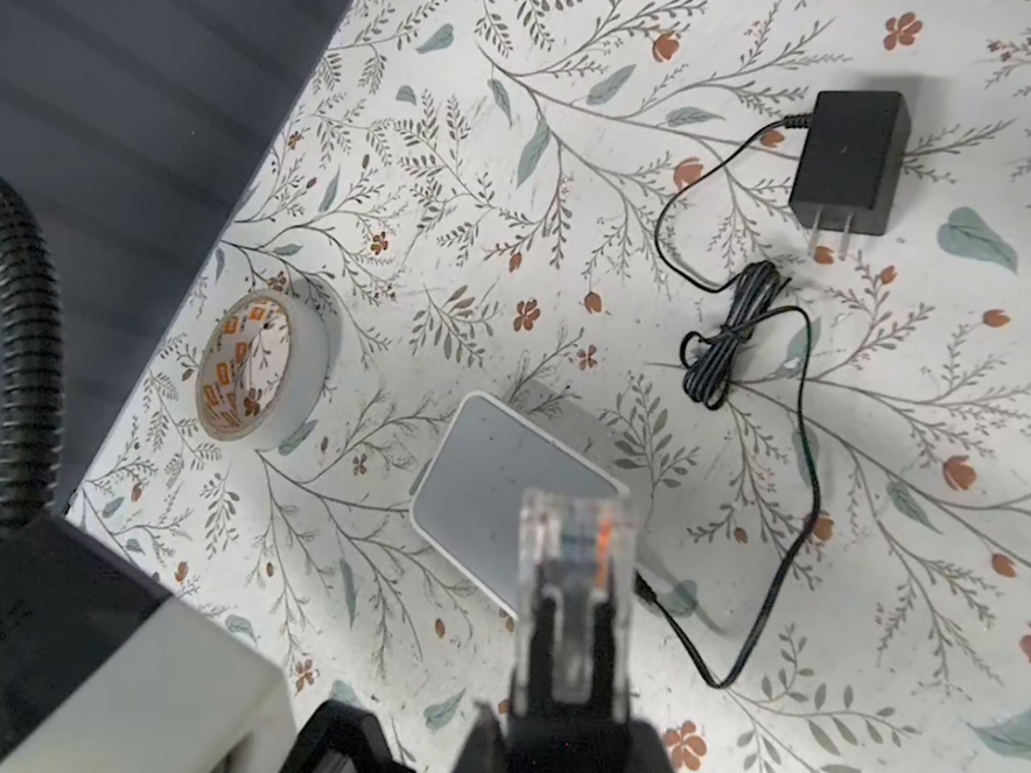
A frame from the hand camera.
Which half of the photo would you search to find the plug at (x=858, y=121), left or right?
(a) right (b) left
a
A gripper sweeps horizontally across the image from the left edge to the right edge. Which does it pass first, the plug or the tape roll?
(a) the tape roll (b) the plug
a
